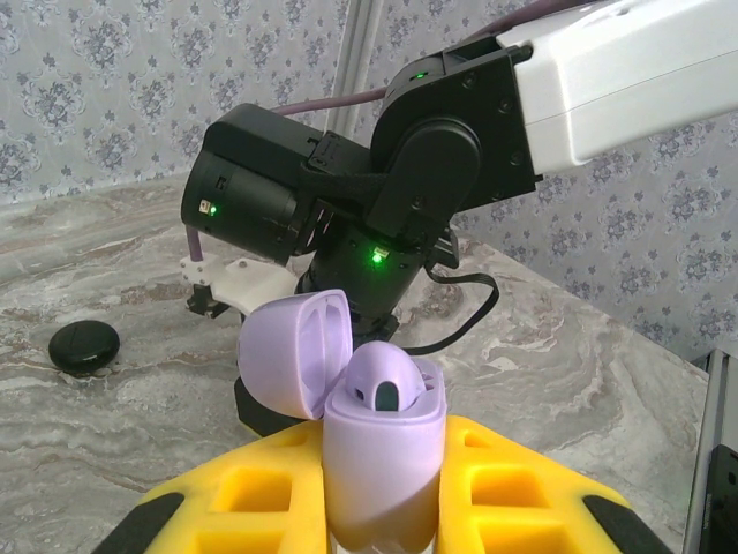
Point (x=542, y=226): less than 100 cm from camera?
Yes.

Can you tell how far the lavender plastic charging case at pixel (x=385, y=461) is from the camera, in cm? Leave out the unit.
6.5

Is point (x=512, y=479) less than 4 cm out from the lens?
No.

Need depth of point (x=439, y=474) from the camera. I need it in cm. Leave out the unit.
6.9

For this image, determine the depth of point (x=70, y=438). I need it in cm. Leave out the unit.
31.8

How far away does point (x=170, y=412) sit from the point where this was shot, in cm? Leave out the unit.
35.2

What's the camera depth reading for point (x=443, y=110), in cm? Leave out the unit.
17.3

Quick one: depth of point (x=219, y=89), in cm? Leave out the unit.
66.4

